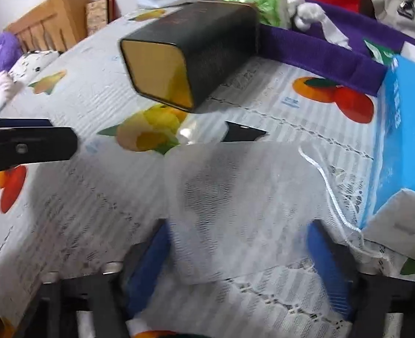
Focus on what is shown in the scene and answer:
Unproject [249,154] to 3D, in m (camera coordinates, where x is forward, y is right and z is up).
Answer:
(0.152, 0.029, 0.010)

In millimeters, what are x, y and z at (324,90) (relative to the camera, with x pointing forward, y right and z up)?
(186, 110, 75)

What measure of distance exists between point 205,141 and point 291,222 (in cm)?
8.3

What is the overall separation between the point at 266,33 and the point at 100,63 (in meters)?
0.23

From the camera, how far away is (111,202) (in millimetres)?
142

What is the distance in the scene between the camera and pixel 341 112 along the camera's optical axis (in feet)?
0.55

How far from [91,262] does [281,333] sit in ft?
0.37

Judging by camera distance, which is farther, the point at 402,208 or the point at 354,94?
the point at 354,94

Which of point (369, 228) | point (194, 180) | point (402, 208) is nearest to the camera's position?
point (402, 208)

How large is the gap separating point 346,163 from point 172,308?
146mm

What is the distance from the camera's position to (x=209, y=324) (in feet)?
0.31

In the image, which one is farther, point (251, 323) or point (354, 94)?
point (354, 94)

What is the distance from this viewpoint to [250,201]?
5.18 inches

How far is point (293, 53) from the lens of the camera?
20.3 centimetres

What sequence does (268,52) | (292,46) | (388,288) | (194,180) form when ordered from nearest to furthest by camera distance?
(388,288)
(194,180)
(292,46)
(268,52)

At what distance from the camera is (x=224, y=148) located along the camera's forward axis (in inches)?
6.20

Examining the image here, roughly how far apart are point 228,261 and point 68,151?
0.11 m

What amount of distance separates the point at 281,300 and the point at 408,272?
0.08 m

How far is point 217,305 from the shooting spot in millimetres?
100

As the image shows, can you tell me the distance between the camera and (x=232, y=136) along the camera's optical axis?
0.16 m

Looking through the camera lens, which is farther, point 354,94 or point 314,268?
point 354,94

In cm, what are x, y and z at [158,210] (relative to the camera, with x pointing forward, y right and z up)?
(13.5, -3.0, -2.5)

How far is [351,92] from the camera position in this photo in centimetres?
18.2
